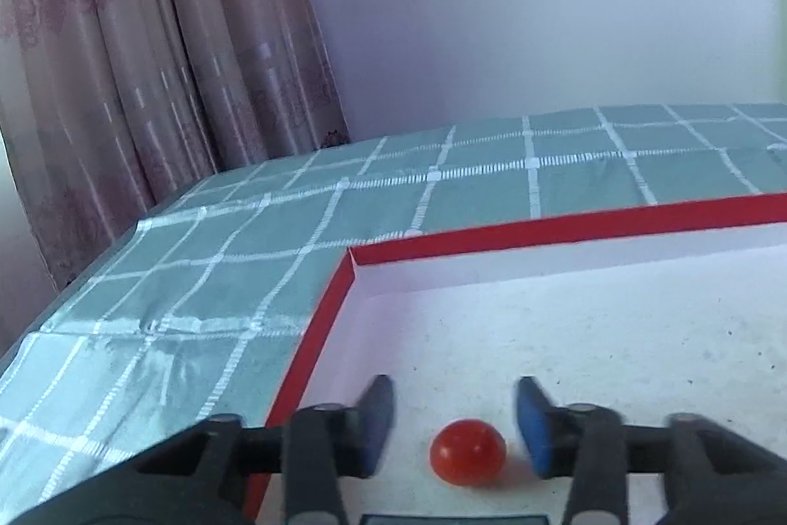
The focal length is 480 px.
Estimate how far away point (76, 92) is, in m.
0.623
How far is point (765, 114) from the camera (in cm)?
47.0
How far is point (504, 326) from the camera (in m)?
0.244
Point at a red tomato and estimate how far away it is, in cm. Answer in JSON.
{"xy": [467, 453], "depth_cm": 15.5}
